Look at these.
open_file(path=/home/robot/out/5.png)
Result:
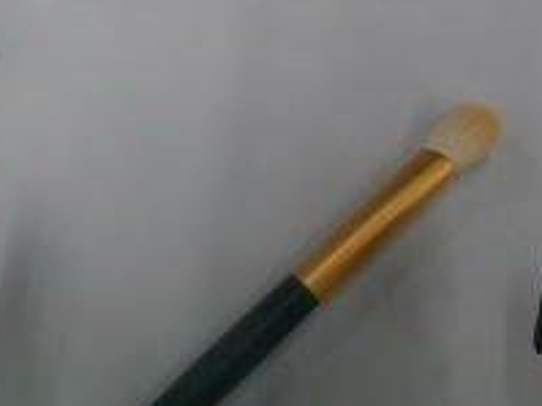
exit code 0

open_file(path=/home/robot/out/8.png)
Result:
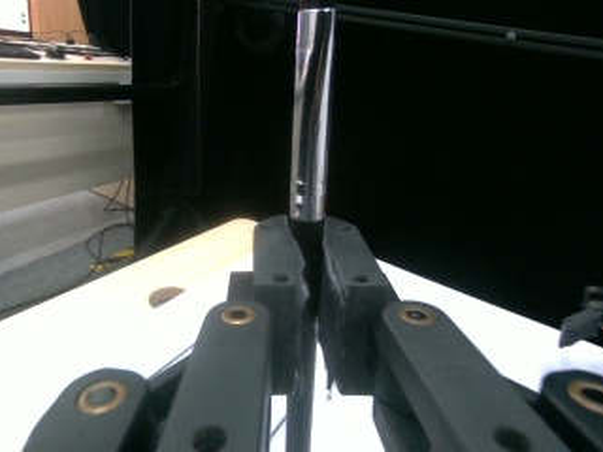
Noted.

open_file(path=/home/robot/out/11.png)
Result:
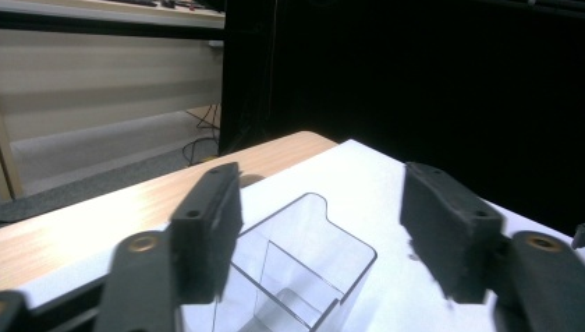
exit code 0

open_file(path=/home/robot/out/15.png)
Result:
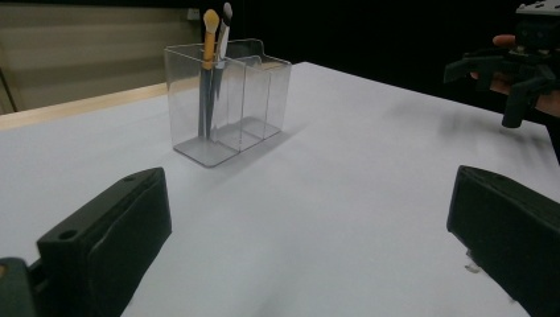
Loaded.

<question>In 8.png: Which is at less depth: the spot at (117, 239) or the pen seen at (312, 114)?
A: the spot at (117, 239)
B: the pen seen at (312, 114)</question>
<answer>B</answer>
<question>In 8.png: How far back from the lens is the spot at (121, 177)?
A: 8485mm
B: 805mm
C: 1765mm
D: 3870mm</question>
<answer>C</answer>
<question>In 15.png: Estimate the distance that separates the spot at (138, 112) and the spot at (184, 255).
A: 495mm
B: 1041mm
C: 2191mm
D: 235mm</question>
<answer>D</answer>
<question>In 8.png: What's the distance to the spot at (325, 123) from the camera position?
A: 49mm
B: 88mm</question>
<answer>B</answer>
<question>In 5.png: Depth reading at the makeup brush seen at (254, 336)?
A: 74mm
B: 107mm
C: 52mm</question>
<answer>B</answer>
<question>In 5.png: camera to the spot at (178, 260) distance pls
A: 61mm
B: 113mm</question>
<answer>B</answer>
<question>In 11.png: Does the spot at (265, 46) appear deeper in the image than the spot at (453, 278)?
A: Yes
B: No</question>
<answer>A</answer>
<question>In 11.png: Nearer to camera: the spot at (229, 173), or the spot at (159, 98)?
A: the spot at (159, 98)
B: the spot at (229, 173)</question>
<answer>B</answer>
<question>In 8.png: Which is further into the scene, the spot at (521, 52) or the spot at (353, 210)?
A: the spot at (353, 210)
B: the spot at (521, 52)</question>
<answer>A</answer>
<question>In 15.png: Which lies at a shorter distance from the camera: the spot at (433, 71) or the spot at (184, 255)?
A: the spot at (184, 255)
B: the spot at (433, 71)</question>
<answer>A</answer>
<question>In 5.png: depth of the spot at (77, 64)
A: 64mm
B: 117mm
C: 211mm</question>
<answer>B</answer>
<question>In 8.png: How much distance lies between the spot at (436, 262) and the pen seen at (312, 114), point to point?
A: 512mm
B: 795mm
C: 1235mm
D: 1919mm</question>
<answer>C</answer>
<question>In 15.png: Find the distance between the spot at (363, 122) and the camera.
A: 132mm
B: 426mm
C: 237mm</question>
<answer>B</answer>
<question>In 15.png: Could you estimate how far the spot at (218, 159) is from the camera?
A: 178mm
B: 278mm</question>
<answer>B</answer>
